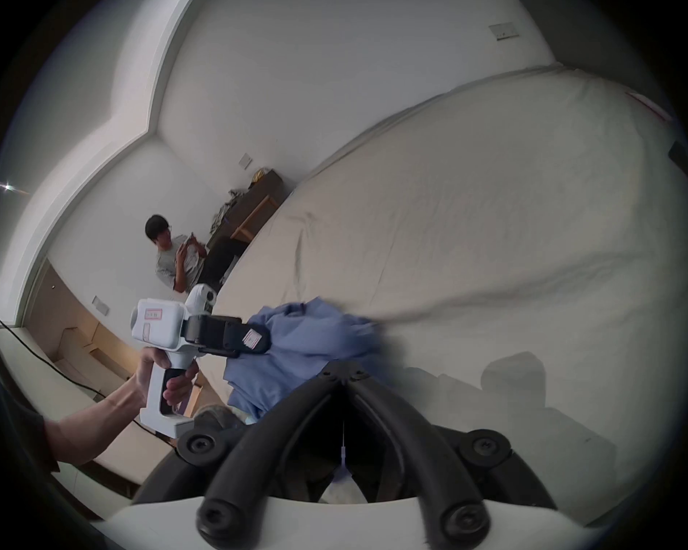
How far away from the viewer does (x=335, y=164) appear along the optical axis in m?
1.009

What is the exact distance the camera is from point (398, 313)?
20.4 cm

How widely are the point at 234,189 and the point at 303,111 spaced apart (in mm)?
1200

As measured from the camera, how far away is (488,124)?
1.006 ft

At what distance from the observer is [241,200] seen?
54.59 inches

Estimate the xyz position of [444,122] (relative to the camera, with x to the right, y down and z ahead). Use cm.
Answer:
(30.4, -46.5, 46.5)

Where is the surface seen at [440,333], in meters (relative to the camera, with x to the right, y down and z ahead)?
(0.083, 0.050, 0.161)

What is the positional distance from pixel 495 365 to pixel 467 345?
0.095ft

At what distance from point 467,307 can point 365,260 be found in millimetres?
169

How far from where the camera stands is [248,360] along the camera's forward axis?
20.6cm

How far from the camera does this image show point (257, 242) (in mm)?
1016

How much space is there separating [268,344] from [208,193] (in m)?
2.546

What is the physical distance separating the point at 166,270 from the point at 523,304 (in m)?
1.918

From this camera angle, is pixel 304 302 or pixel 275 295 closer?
pixel 304 302

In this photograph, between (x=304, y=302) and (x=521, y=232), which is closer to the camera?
(x=521, y=232)

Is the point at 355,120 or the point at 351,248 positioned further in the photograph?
the point at 355,120

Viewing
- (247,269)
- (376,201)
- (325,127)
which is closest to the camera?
(376,201)

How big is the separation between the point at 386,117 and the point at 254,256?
3.702ft

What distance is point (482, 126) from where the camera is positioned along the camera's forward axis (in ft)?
1.035

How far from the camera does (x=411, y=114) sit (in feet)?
2.605

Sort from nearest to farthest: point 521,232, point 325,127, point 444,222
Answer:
point 521,232 < point 444,222 < point 325,127

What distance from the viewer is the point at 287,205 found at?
112.3 centimetres

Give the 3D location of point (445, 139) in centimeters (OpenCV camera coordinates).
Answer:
(24.1, -32.1, 38.3)
